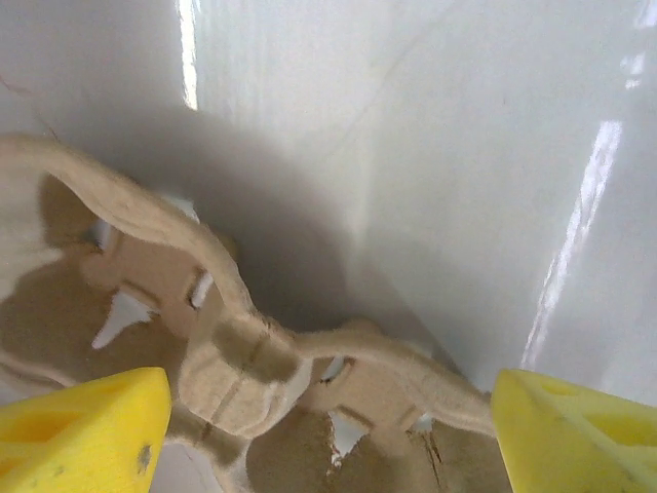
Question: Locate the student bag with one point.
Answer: Student bag not found.

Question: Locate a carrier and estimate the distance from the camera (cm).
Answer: column 246, row 359, 12.5 cm

